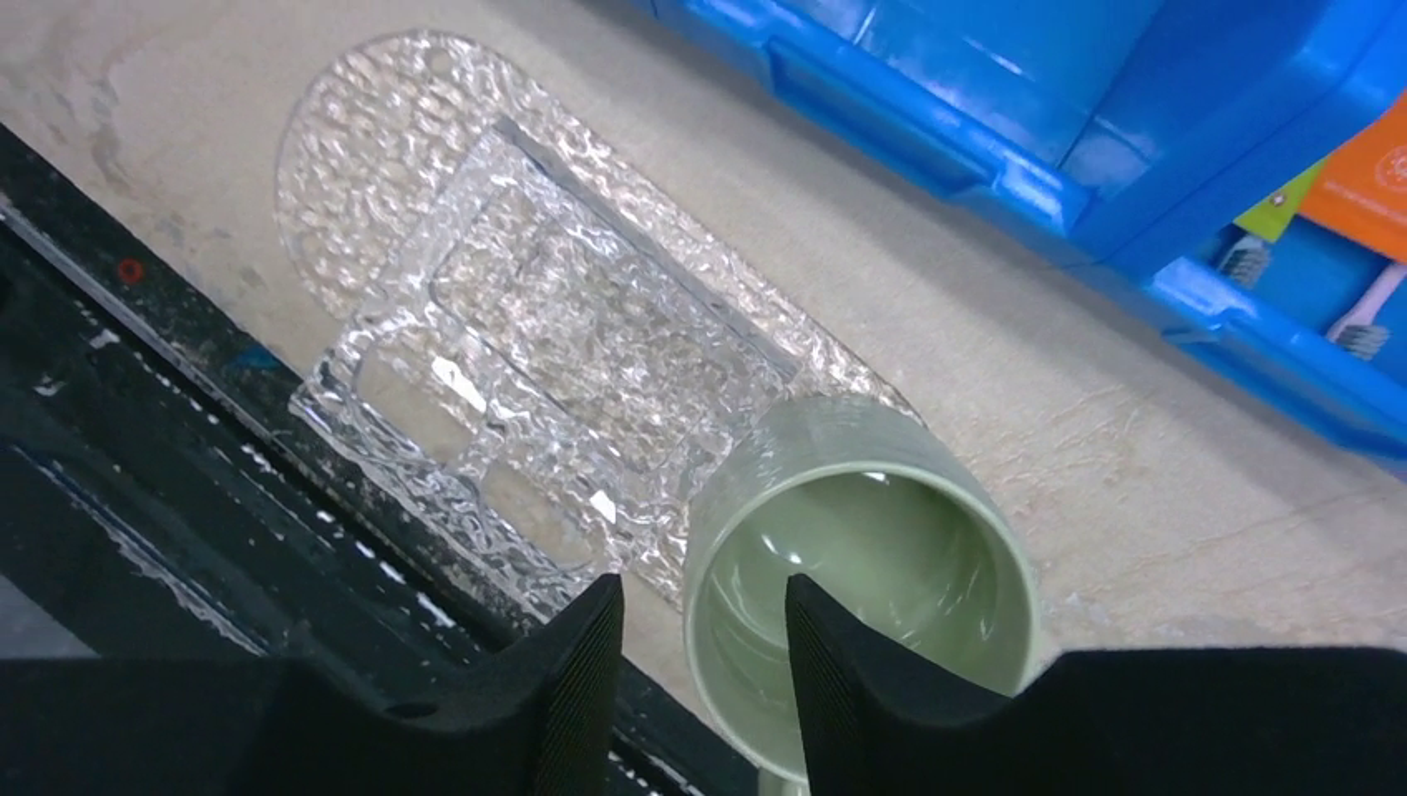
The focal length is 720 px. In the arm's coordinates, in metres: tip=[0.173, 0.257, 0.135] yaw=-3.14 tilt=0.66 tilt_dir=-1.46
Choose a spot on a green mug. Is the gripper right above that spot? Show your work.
Green mug: pixel (842, 501)
Where the gripper would land: (716, 539)
Offset right in the image ≈ 0.041 m
Offset up in the image ≈ -0.009 m (measured in the arm's xy plane; from this camera angle, the point appears above the landing spot)
Image right, in the arm's axes = (cos(yaw), sin(yaw)) = (cos(-3.14), sin(-3.14)) = (-1.000, -0.002)
Image up, in the arm's axes = (-sin(yaw), cos(yaw)) = (0.002, -1.000)
Move = offset right × image right + offset up × image up = 0.041 × (-1.000, -0.002) + (-0.009) × (0.002, -1.000) = (-0.041, 0.009) m
New position = tip + move = (0.173, 0.257) + (-0.041, 0.009) = (0.132, 0.266) m
Length of the move = √((-0.041)² + 0.009²) = 0.042 m
Lined up (within 0.02 m)? 0.042 ≥ 0.02, so no
